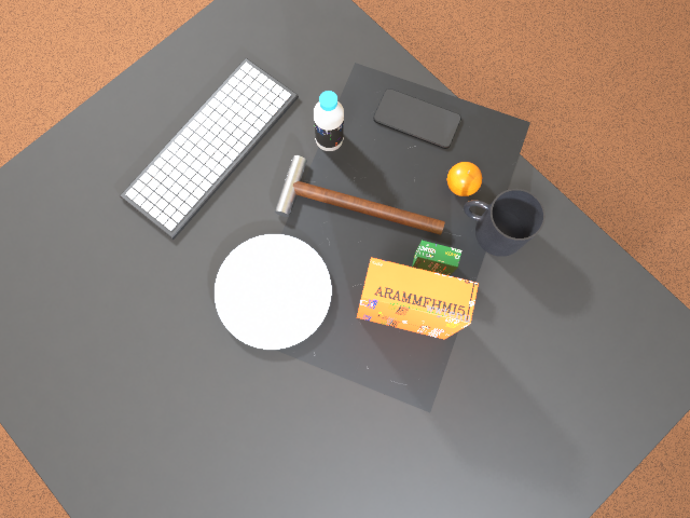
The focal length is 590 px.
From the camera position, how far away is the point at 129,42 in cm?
203.8

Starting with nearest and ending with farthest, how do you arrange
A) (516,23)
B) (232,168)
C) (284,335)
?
(284,335)
(232,168)
(516,23)

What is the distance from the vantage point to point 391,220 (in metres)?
1.047

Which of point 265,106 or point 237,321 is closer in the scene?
point 237,321

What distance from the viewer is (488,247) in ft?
3.376

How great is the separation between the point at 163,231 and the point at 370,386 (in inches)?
17.91

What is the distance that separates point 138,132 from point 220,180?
194mm

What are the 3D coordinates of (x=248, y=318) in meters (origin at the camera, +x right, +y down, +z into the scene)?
(-0.167, 0.103, 1.010)

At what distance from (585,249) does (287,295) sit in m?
0.532

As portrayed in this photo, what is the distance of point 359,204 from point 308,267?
0.468ft

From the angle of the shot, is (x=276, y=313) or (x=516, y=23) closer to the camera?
(x=276, y=313)

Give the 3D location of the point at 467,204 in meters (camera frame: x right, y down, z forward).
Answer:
(0.205, -0.091, 0.996)

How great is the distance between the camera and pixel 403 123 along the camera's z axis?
1.100 m

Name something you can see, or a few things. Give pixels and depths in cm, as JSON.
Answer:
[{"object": "hammer", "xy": [346, 201], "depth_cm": 104.4}, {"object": "phone", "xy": [417, 118], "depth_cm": 110.3}, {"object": "box", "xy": [437, 258], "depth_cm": 96.4}]

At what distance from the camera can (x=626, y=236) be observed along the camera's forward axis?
1.894 meters

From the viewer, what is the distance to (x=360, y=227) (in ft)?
3.474

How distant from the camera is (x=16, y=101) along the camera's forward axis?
197.8 cm

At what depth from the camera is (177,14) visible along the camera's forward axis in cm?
206.8
